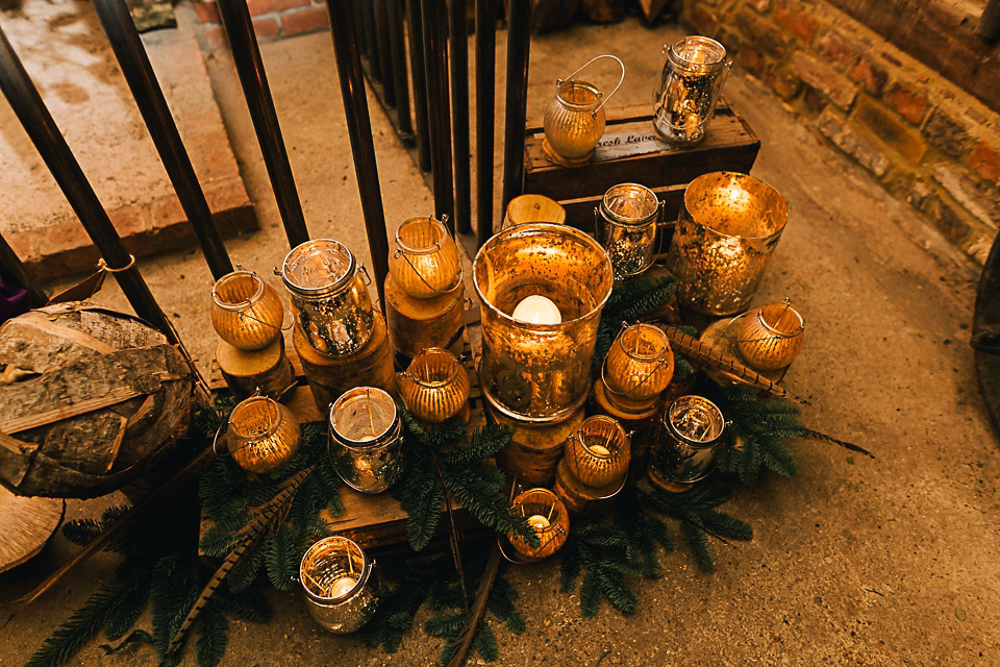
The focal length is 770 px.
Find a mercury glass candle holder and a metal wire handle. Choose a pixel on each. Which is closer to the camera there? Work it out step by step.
Mercury glass candle holder: pixel (542, 348), depth ≈ 89.1 cm
Metal wire handle: pixel (599, 93), depth ≈ 108.9 cm
Comparison: 89.1 < 108.9
Answer: mercury glass candle holder
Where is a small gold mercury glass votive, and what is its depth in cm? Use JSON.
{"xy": [725, 241], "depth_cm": 106.1}
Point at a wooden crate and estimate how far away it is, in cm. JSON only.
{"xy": [636, 162], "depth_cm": 118.1}
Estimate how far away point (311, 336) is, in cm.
89.6
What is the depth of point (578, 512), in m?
0.997
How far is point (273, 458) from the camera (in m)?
0.891
